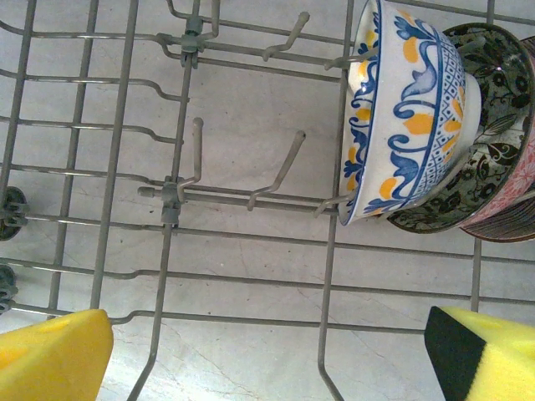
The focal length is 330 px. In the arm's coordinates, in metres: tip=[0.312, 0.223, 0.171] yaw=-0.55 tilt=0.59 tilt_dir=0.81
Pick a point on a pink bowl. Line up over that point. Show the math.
Pink bowl: pixel (519, 181)
Where the gripper would land: (239, 272)
Gap right in the picture ~ 0.123 m
Gap up in the picture ~ 0.050 m
Picture right, in the arm's axes = (cos(yaw), sin(yaw)) = (cos(-0.55), sin(-0.55)) = (0.853, -0.523)
Picture up, in the arm's axes = (-sin(yaw), cos(yaw)) = (0.523, 0.853)
Move = gap right * picture right + gap up * picture up = 0.123 * (0.853, -0.523) + 0.050 * (0.523, 0.853) = (0.131, -0.022) m
Goal = tip + move = (0.312, 0.223) + (0.131, -0.022) = (0.443, 0.201) m
Distance to move = sqrt(0.131**2 + (-0.022)**2) = 0.133 m
Already lined up (within 0.02 m)? 0.133 >= 0.02, so no
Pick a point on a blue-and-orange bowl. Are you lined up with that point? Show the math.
Blue-and-orange bowl: pixel (410, 109)
Where the gripper would land: (239, 272)
Gap right in the picture ~ 0.063 m
Gap up in the picture ~ 0.076 m
Picture right, in the arm's axes = (cos(yaw), sin(yaw)) = (cos(-0.55), sin(-0.55)) = (0.853, -0.523)
Picture up, in the arm's axes = (-sin(yaw), cos(yaw)) = (0.523, 0.853)
Move = gap right * picture right + gap up * picture up = 0.063 * (0.853, -0.523) + 0.076 * (0.523, 0.853) = (0.093, 0.032) m
Goal = tip + move = (0.312, 0.223) + (0.093, 0.032) = (0.405, 0.255) m
Distance to move = sqrt(0.093**2 + 0.032**2) = 0.098 m
Lined up (within 0.02 m)? 0.098 >= 0.02, so no
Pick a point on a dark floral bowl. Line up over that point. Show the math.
Dark floral bowl: pixel (501, 109)
Where the gripper would land: (239, 272)
Gap right in the picture ~ 0.155 m
Gap up in the picture ~ 0.101 m
Picture right, in the arm's axes = (cos(yaw), sin(yaw)) = (cos(-0.55), sin(-0.55)) = (0.853, -0.523)
Picture up, in the arm's axes = (-sin(yaw), cos(yaw)) = (0.523, 0.853)
Move = gap right * picture right + gap up * picture up = 0.155 * (0.853, -0.523) + 0.101 * (0.523, 0.853) = (0.185, 0.005) m
Goal = tip + move = (0.312, 0.223) + (0.185, 0.005) = (0.497, 0.228) m
Distance to move = sqrt(0.185**2 + 0.005**2) = 0.185 m
Already lined up (within 0.02 m)? 0.185 >= 0.02, so no
